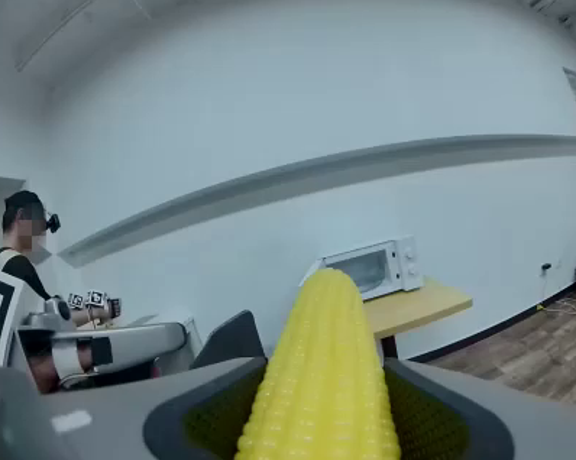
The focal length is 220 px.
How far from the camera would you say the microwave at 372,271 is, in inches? 43.7 in.
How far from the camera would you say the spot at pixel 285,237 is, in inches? 52.2 in.
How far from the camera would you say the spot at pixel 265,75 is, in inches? 47.4 in.
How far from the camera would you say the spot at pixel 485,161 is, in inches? 44.7 in.
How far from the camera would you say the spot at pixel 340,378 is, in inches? 3.4 in.
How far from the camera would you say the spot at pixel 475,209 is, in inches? 45.2 in.
